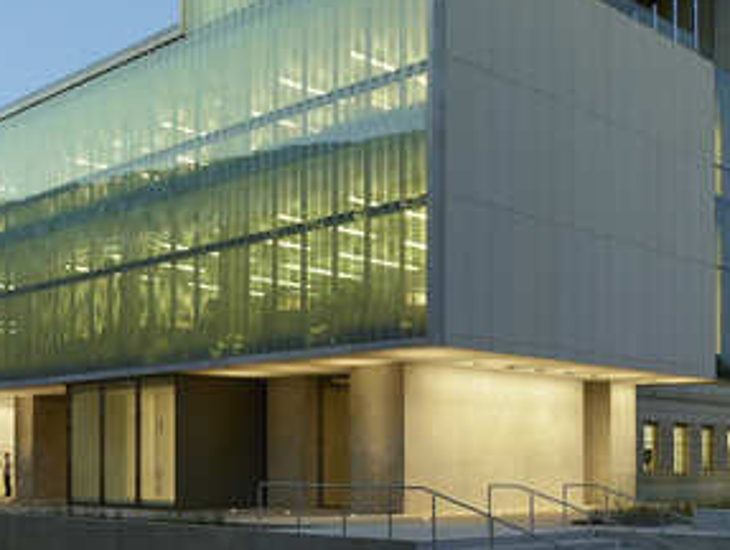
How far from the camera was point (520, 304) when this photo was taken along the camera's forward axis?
101 ft

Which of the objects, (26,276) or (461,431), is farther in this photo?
(26,276)

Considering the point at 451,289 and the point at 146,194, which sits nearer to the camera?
the point at 451,289

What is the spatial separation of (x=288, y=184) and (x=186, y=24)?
7098mm

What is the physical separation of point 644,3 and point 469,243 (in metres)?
15.7

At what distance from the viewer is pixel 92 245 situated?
135ft

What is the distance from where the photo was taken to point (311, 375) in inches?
1436

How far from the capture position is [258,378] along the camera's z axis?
37501mm

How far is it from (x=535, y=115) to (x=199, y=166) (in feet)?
32.8

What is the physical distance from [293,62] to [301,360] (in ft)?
24.5

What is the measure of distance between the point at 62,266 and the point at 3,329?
482cm

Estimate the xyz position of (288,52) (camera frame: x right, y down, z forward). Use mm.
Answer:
(-1913, -5658, 33290)

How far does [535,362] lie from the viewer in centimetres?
3229

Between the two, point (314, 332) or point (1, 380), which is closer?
point (314, 332)

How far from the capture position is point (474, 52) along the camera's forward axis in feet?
97.4

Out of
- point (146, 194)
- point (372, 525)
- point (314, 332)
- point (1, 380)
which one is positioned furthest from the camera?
point (1, 380)

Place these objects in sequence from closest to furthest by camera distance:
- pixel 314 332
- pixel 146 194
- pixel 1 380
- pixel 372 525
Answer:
pixel 372 525, pixel 314 332, pixel 146 194, pixel 1 380

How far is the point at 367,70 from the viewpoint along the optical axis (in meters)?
30.6

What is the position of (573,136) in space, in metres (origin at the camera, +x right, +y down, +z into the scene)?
(5.27, -3.51, 32.57)

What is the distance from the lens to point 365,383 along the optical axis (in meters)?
32.2

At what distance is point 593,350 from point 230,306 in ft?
31.3

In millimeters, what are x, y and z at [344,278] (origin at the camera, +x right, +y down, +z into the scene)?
(-448, 76, 30908)

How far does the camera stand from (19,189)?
45.4m
